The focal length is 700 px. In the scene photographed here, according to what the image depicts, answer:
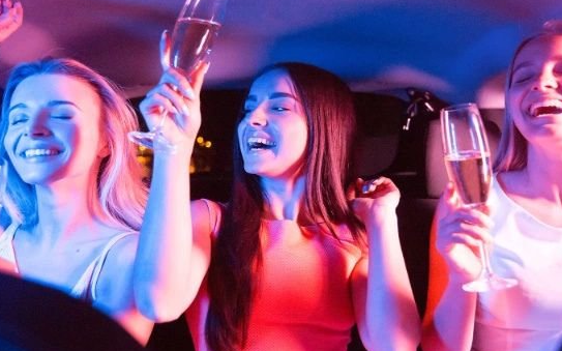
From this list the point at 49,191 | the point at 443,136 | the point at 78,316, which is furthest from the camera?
the point at 49,191

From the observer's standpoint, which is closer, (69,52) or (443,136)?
(443,136)

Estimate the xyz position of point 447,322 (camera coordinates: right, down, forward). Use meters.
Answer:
(0.25, 0.22, 1.05)

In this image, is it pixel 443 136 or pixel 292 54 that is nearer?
pixel 443 136

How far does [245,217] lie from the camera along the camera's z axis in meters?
1.15

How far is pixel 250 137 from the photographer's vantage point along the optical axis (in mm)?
1138

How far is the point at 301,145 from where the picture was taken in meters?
1.16

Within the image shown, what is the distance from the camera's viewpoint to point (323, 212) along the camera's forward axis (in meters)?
1.16

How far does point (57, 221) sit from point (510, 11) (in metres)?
0.82

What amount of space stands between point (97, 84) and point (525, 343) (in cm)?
79

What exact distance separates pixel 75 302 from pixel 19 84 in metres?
0.79

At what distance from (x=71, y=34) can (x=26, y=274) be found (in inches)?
15.9

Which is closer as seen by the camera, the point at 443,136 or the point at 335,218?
the point at 443,136

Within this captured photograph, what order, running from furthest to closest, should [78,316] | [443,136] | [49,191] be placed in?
[49,191], [443,136], [78,316]

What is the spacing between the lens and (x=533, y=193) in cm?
111

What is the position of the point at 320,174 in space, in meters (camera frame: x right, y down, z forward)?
(0.07, 0.00, 1.16)

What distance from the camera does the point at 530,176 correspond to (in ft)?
3.66

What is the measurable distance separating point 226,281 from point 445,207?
0.37m

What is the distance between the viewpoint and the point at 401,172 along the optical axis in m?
1.12

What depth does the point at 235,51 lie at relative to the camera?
3.74ft

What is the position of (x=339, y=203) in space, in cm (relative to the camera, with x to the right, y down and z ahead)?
(10, 5, 116)

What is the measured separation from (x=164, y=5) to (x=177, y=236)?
0.38 meters

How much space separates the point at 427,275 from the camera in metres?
1.12
